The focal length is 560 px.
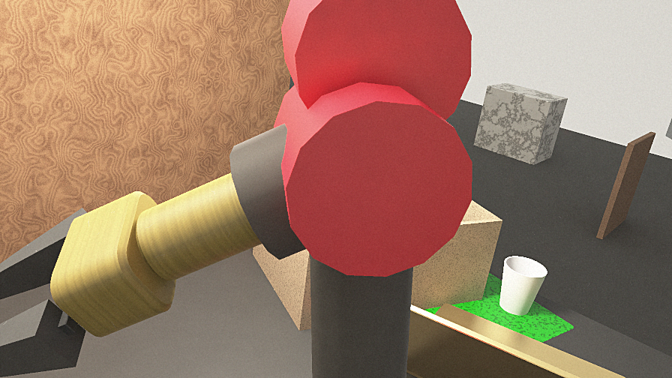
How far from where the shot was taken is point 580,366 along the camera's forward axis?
3.002ft

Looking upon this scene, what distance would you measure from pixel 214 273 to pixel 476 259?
488 mm

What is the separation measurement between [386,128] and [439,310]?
0.787 metres

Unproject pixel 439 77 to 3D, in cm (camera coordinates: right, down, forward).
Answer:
(5.9, -6.4, 32.3)

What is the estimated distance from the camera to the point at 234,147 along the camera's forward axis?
0.350m

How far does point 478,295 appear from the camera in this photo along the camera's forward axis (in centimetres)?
108.1

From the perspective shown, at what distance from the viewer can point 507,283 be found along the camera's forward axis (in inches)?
41.09

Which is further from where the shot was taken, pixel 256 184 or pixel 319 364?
pixel 319 364

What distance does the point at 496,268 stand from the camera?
8.324 ft

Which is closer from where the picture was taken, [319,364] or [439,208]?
[439,208]

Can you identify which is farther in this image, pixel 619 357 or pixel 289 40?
pixel 619 357

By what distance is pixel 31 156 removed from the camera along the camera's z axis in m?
1.053

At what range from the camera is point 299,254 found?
90.8 cm

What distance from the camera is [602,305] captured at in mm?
2351

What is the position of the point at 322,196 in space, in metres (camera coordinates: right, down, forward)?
(-0.007, 0.004, 0.294)

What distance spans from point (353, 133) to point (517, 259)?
0.882 metres

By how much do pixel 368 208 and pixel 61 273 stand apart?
19.1 centimetres
